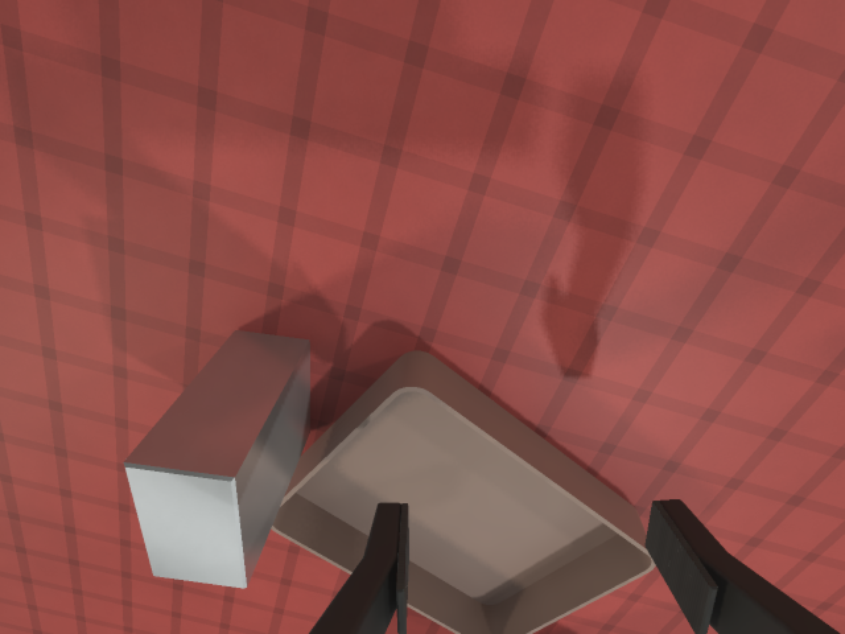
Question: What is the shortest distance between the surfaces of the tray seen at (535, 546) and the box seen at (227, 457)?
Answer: 5 millimeters

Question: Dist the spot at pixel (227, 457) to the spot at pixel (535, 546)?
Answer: 164 millimeters

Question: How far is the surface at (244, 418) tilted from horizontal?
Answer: 90°

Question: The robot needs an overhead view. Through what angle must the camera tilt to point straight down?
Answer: 28°

